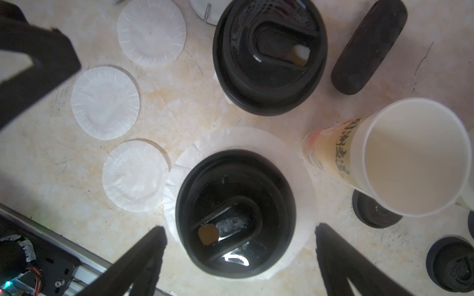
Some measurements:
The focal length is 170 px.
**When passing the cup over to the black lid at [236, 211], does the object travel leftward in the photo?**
yes

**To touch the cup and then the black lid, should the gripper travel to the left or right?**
left

